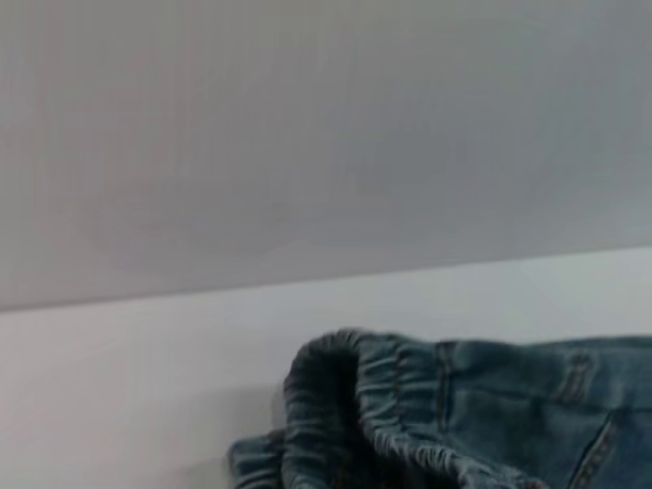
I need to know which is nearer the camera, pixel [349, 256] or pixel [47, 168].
pixel [47, 168]
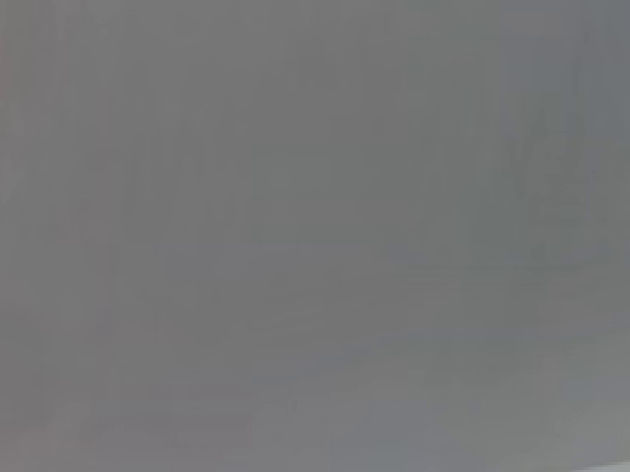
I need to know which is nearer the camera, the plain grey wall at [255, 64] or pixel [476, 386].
plain grey wall at [255, 64]
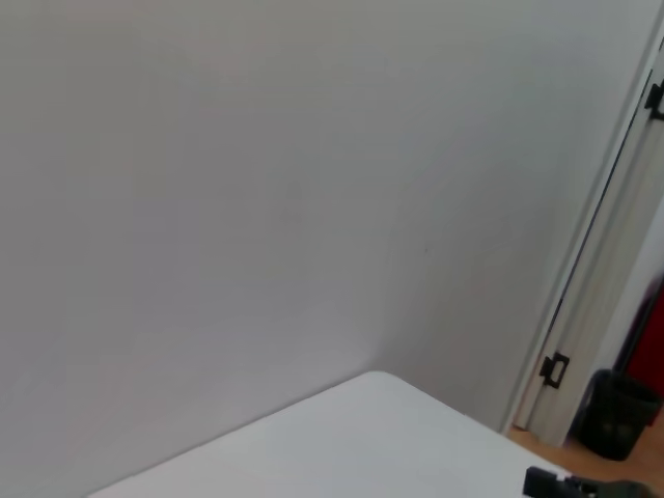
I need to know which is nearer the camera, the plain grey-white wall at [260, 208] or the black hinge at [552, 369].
plain grey-white wall
